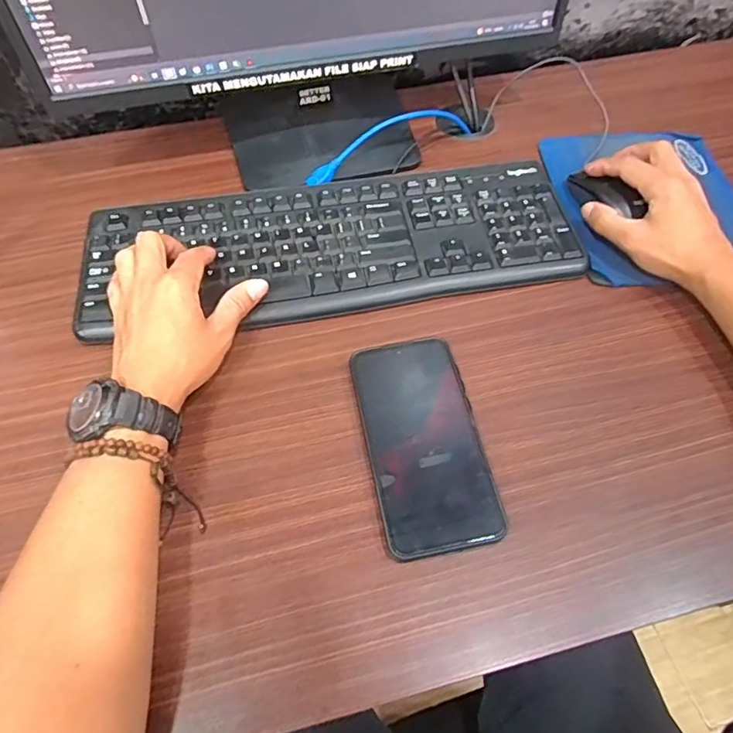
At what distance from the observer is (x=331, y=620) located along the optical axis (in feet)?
1.09

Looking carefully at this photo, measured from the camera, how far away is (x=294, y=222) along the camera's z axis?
1.612 ft

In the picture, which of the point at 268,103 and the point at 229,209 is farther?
the point at 268,103

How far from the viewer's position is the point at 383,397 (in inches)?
15.71

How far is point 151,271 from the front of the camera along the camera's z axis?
1.296 ft

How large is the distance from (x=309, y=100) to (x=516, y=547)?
0.49 m

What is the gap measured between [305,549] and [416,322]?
0.20 meters

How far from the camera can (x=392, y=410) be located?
0.39 m

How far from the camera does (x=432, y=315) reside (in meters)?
0.45

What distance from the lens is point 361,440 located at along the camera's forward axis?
0.39 m

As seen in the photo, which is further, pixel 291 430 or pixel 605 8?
pixel 605 8

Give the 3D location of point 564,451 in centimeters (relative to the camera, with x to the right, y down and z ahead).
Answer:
(14.4, 6.2, 39.1)

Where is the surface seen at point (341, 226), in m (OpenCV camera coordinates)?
(-0.023, -0.127, 0.488)

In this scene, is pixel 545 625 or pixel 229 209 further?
pixel 229 209

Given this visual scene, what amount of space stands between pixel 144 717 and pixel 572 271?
0.45 m

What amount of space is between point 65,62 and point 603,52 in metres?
0.64

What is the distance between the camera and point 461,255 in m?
0.47

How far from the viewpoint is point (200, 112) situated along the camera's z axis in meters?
0.64

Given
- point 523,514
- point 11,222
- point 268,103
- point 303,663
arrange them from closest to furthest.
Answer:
point 303,663
point 523,514
point 11,222
point 268,103

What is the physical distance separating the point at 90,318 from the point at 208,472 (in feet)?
0.57

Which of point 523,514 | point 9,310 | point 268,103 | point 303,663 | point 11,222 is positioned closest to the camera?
point 303,663

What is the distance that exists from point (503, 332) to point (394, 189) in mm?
179

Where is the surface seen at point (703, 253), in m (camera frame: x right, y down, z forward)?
(0.270, -0.091, 0.430)
